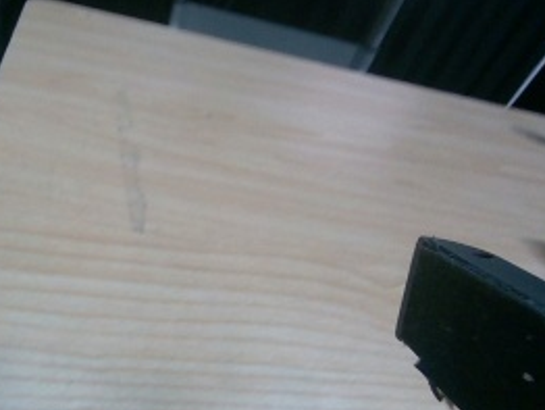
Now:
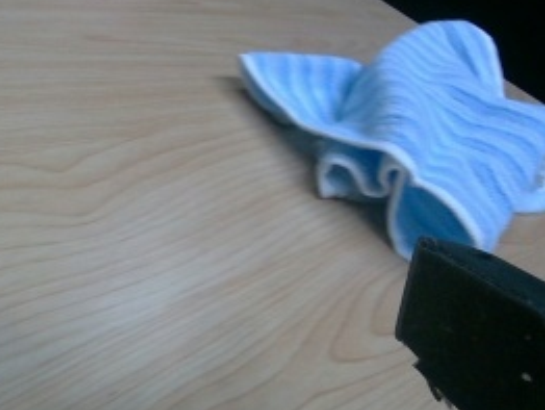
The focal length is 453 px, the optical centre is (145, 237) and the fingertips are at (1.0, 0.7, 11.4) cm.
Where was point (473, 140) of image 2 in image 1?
out of view
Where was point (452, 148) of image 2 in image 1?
out of view
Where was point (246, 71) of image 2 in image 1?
out of view
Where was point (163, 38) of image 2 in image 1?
[467, 194]
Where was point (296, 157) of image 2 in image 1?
out of view
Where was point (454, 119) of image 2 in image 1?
out of view
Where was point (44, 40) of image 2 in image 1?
[361, 177]
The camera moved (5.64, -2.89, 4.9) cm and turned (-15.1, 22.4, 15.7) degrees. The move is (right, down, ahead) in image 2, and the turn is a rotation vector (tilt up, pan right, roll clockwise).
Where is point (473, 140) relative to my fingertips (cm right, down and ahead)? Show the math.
Same point in image 1: out of view, so can't triangulate
Depth by eye ≈ 25.5 cm
Right of the camera = (x - centre x) × depth / focal length = (473 - 145) × 25.5 / 453 = 18.5 cm
Down from the camera = (y - centre y) × depth / focal length = (140 - 237) × 25.5 / 453 = -5.5 cm
Offset = (right, down, depth) - fingertips = (18.5, -5.5, 25.5) - (1.0, 0.7, 11.4) = (17.5, -6.2, 14.1) cm
Between the fingers? no
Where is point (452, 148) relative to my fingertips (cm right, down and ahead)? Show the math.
Same point in image 1: out of view, so can't triangulate
Depth by eye ≈ 24.7 cm
Right of the camera ≈ 16.9 cm
Down from the camera ≈ -4.9 cm
Offset = (right, down, depth) - fingertips = (16.9, -4.9, 24.7) - (1.0, 0.7, 11.4) = (15.9, -5.6, 13.3) cm
Between the fingers? no
